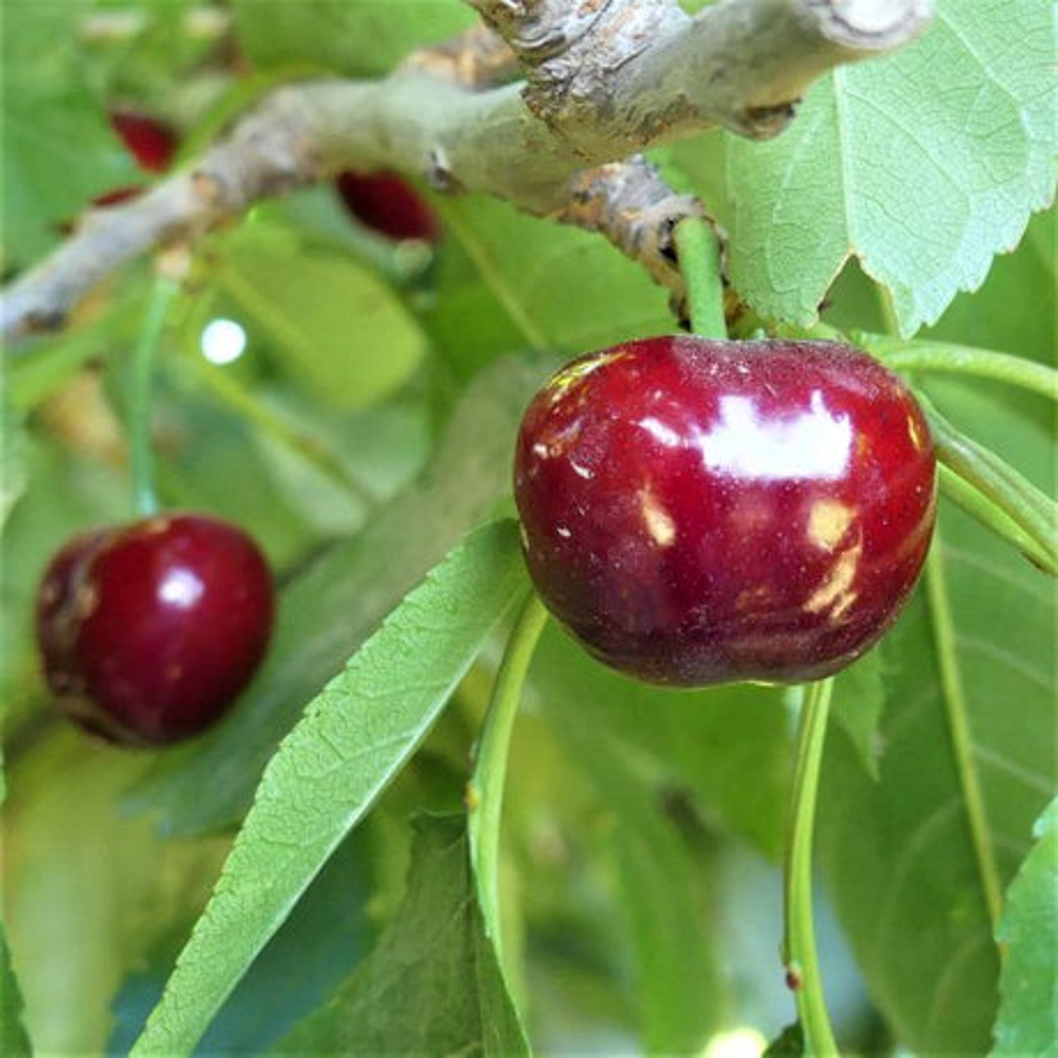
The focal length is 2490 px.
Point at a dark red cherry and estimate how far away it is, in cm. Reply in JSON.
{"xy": [723, 504], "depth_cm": 14.4}
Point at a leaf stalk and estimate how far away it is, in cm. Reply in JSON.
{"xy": [495, 762], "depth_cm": 16.5}
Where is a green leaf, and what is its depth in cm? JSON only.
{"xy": [348, 603], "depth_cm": 19.7}
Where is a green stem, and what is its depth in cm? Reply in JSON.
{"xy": [962, 727], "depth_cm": 20.3}
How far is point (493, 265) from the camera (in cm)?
21.1
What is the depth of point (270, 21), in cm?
22.4
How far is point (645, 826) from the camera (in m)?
0.25
